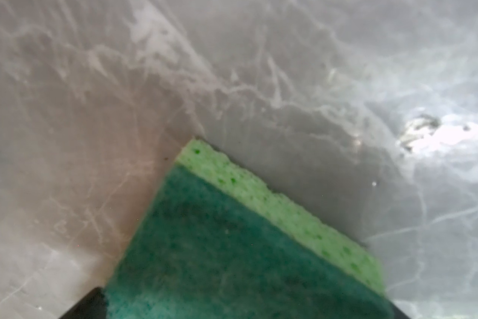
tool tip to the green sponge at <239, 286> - 0.03 metres
